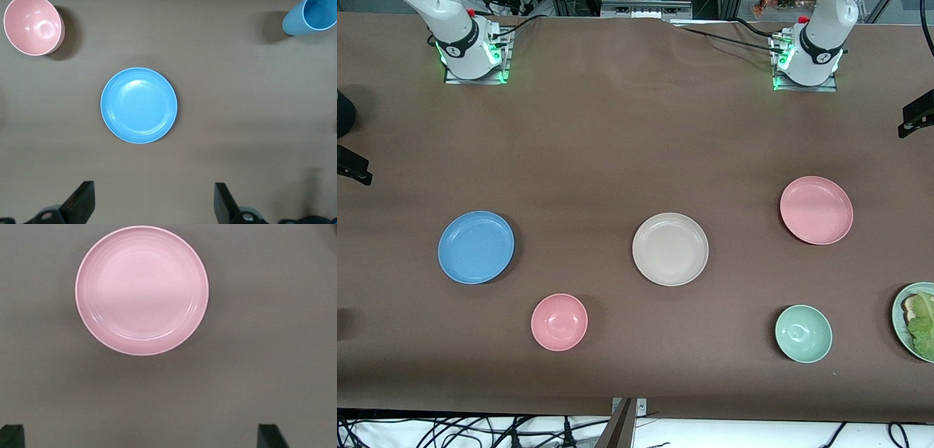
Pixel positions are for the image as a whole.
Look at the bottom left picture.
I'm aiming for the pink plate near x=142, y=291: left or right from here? left
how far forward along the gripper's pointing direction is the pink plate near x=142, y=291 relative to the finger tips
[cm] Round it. 45 centimetres
